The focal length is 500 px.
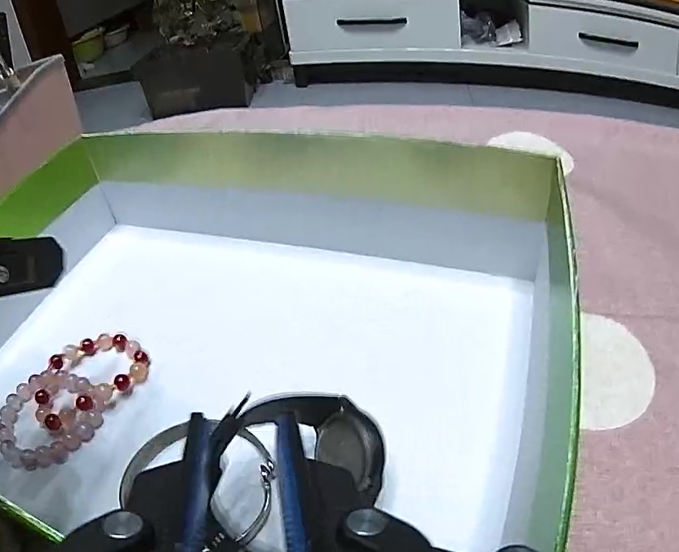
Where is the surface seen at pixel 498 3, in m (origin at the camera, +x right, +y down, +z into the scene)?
(0.596, -0.945, 1.525)

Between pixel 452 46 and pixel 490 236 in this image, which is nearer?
pixel 490 236

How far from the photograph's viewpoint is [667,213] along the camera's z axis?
29.6cm

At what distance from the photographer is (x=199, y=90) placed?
160.9cm

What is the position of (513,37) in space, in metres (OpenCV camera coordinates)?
(0.641, -0.825, 1.550)

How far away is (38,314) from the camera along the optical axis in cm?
25.9

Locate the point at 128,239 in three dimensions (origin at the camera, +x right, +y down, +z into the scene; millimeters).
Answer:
(-137, -25, 308)

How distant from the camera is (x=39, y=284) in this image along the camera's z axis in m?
0.153

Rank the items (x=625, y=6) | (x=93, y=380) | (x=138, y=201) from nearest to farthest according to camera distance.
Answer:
(x=93, y=380), (x=138, y=201), (x=625, y=6)

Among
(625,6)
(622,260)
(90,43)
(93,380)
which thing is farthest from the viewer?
(90,43)

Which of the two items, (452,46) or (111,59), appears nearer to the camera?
(452,46)

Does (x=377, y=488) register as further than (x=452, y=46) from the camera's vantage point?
No

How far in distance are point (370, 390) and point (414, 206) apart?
0.306 ft

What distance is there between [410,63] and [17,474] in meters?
1.745

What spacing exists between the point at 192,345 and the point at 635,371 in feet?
0.706

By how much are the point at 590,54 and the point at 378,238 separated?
166.8cm

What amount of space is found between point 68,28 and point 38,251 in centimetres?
313.3

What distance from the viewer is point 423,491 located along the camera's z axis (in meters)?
0.171

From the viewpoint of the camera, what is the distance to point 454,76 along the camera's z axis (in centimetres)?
166.0

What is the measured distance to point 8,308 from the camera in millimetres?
241

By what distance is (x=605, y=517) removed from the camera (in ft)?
0.509

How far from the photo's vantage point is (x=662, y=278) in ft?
0.816

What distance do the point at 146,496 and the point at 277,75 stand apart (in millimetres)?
1929
